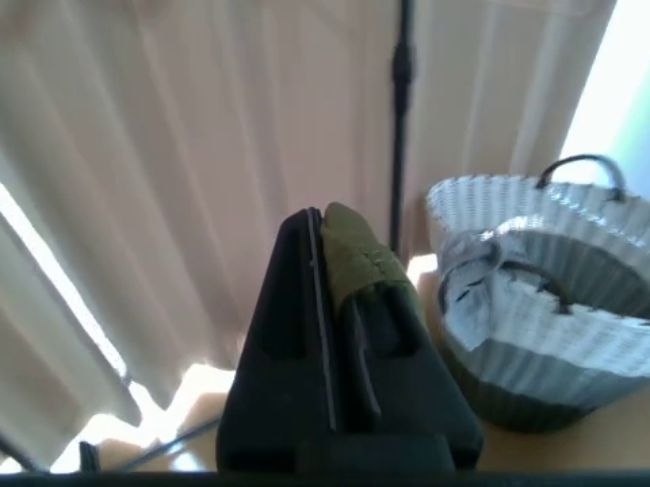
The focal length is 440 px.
**Question:** Is the point at 90,280 at less than 50 centimeters from the camera? Reply YES or NO.
**Answer:** NO.

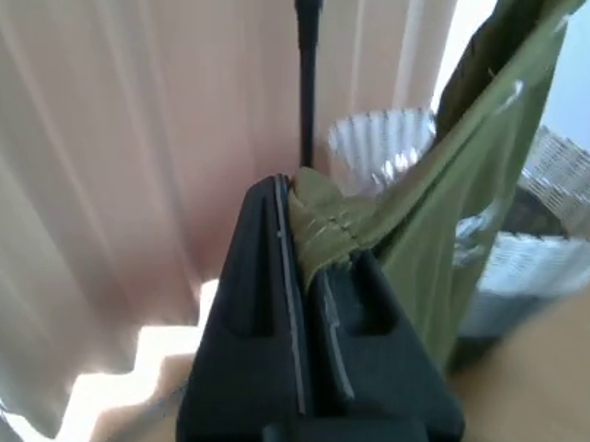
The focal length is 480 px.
**Question:** Is the point at 48,129 at less than 40 centimeters from the camera? Reply YES or NO.
**Answer:** NO.

